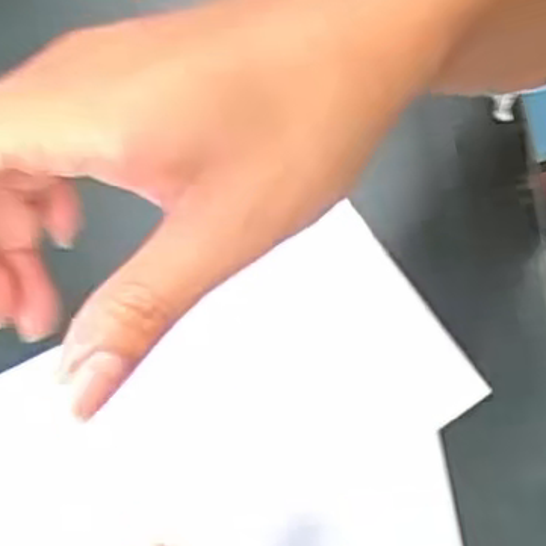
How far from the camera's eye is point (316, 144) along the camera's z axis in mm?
237

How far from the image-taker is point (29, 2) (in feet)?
1.493

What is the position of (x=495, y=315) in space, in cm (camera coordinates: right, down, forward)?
(9.0, 1.7, 40.4)

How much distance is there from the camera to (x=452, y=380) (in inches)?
14.35

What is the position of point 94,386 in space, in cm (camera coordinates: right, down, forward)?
(-4.1, 2.6, 24.0)

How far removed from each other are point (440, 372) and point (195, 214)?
0.520 feet

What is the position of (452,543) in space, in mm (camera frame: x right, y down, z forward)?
(63, 94, 347)

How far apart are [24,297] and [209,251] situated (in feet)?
0.229

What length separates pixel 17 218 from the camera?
0.920ft

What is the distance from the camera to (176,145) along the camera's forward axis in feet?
0.756

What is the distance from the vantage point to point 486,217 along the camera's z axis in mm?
403

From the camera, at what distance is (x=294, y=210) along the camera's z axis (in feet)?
0.789

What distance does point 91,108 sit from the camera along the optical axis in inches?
8.98

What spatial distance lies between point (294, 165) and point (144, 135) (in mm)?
34

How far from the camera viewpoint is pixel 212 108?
0.228 metres
